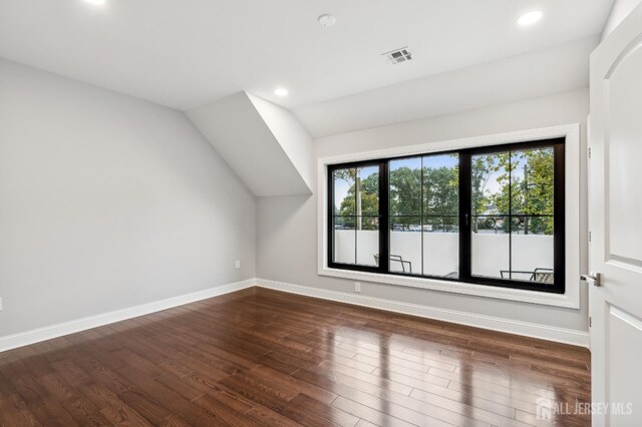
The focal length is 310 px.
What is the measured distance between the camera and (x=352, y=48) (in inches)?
106

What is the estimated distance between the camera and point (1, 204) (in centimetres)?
284

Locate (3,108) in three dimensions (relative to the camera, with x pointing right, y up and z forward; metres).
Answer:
(-2.95, 0.97, 2.86)

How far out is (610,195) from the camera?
4.48 feet

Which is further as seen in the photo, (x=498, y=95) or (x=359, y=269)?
(x=359, y=269)

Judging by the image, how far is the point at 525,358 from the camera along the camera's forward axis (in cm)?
265

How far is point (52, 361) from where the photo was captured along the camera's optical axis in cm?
265

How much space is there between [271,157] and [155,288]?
7.62 ft

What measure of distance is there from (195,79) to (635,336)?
3843mm

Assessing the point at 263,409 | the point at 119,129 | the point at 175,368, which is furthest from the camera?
the point at 119,129

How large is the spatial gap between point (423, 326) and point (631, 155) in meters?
2.65

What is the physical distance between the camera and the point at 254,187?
521 cm

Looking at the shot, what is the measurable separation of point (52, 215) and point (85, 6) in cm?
209

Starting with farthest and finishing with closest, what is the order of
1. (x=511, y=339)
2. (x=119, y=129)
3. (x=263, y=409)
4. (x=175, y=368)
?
(x=119, y=129)
(x=511, y=339)
(x=175, y=368)
(x=263, y=409)

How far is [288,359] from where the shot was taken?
2.66 m

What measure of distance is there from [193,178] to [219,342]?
8.01 feet

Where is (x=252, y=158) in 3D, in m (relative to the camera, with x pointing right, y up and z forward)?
(-1.02, 0.81, 4.58)

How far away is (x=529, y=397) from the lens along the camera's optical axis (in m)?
2.10

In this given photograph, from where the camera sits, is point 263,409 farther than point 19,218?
No

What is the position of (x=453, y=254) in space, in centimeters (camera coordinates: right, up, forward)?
(160, -49, 370)

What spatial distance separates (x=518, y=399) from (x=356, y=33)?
2.91 m

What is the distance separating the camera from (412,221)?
399cm
